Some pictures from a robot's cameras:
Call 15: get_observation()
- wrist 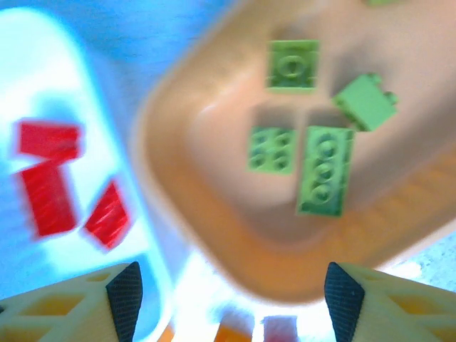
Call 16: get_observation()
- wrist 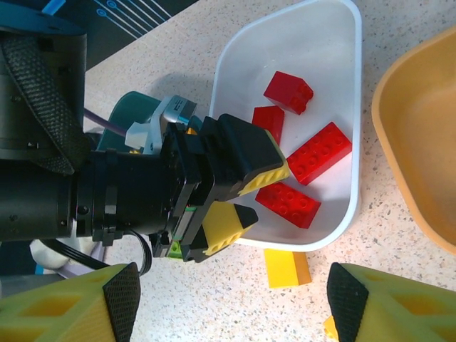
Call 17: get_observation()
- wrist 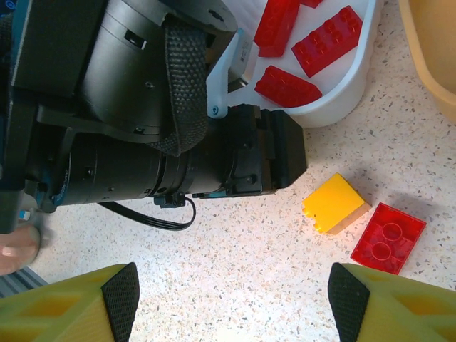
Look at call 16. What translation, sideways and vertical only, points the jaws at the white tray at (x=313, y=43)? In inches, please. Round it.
Right: 4 inches, up: 3 inches.

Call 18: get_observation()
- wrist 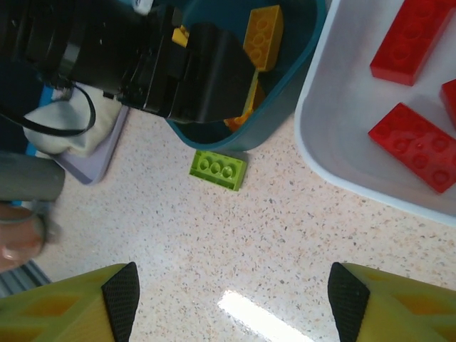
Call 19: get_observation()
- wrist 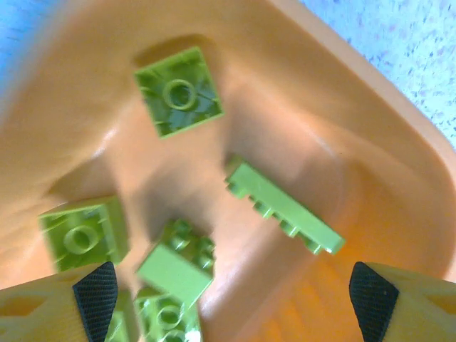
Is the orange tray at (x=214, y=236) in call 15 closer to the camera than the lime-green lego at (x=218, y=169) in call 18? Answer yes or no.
Yes.

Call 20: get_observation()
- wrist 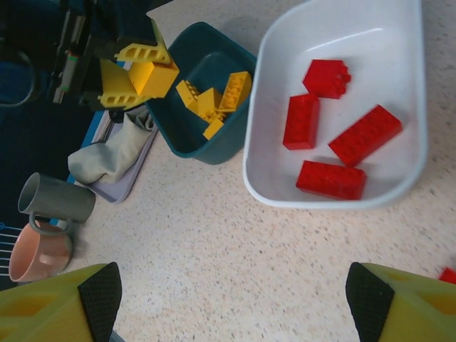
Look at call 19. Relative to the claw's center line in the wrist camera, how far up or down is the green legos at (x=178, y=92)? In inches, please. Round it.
Up: 2 inches.

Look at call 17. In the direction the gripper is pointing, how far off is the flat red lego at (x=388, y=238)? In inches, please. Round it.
4 inches.

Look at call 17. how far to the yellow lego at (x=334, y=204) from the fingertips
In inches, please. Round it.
6 inches.

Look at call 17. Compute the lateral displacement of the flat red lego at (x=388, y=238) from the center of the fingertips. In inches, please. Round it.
Right: 4 inches.

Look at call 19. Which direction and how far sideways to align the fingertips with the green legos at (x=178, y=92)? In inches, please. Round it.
Left: 1 inch.

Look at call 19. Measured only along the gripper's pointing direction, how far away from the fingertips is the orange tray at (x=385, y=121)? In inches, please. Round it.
1 inch.

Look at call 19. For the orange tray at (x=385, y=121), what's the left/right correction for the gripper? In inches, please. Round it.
Right: 2 inches.

